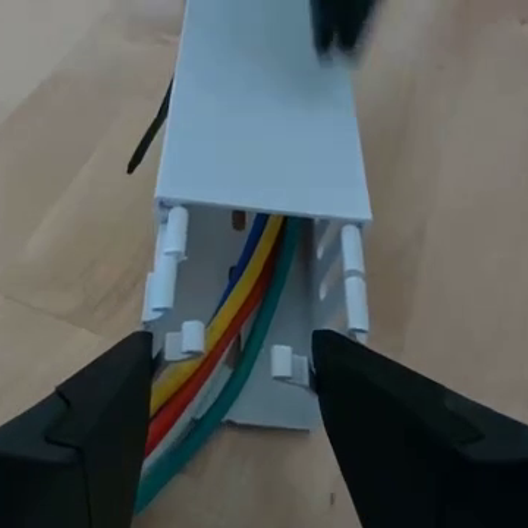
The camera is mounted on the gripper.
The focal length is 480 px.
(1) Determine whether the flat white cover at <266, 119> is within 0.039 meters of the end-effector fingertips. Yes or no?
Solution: no
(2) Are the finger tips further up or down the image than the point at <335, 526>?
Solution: up
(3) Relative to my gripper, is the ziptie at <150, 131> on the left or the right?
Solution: left
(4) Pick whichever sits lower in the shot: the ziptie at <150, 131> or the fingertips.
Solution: the fingertips
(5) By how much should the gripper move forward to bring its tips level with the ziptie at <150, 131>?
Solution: approximately 10.6 centimeters
